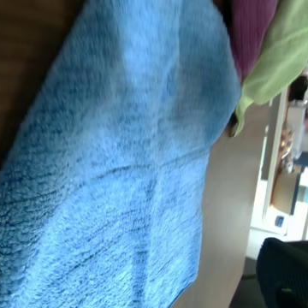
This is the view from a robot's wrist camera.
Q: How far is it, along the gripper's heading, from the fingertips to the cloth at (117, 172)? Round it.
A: It's 0.08 m.
